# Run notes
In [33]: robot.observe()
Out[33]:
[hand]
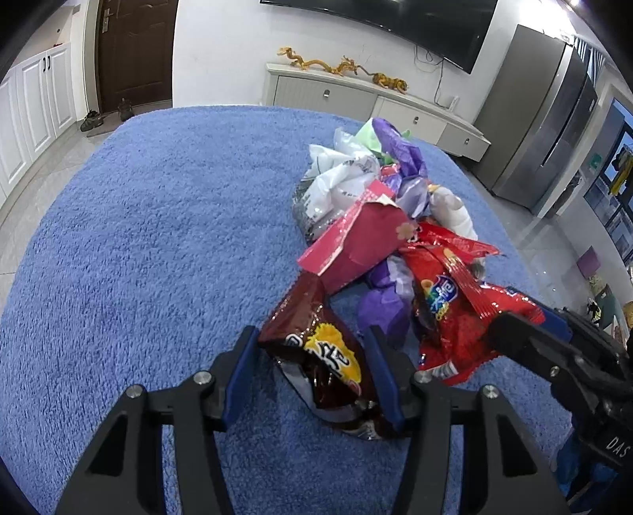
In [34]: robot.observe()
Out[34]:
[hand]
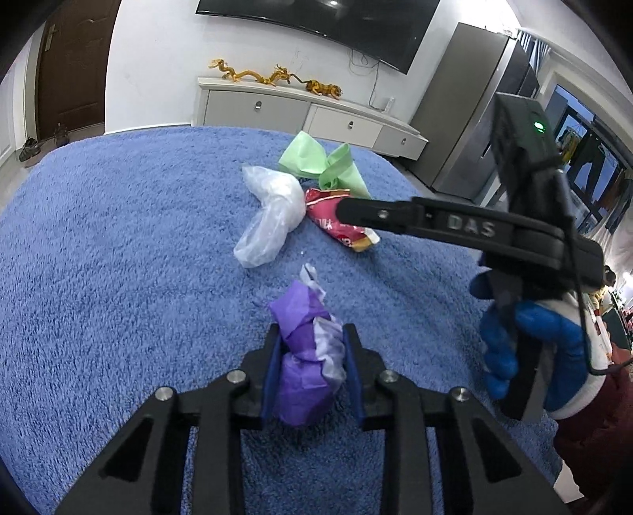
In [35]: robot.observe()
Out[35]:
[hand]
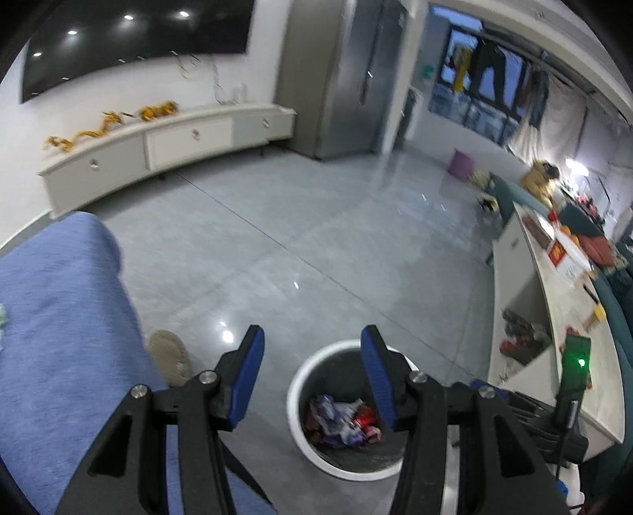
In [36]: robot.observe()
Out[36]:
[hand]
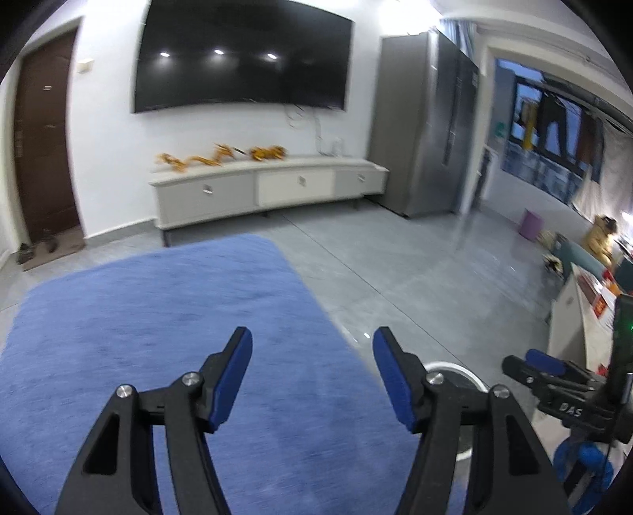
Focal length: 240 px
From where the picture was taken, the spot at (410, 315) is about 40 in away.
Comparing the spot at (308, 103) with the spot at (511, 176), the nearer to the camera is the spot at (308, 103).
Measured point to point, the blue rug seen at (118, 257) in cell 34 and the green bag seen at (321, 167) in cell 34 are 7 in apart.
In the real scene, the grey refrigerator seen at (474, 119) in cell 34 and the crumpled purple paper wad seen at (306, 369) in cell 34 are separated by 86 in, point to point.
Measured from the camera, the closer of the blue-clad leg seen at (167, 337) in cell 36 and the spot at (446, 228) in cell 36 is the blue-clad leg seen at (167, 337) in cell 36.
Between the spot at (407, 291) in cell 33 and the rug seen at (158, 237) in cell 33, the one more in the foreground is the spot at (407, 291) in cell 33.
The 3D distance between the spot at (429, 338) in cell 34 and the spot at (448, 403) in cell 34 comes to 4 in.
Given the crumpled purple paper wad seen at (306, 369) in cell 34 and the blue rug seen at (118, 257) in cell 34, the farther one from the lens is the blue rug.
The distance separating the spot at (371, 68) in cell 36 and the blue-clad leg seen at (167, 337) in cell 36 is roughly 96 in.
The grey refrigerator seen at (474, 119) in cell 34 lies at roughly 54 in from the camera.
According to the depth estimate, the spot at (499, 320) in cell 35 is 27 in from the camera.
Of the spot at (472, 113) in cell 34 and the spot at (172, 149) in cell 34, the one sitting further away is the spot at (472, 113) in cell 34.
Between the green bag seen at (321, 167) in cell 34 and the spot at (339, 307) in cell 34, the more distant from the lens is the green bag seen at (321, 167) in cell 34.
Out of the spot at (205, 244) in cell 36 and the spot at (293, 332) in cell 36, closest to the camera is the spot at (293, 332) in cell 36.
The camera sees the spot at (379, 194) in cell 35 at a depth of 63 in.
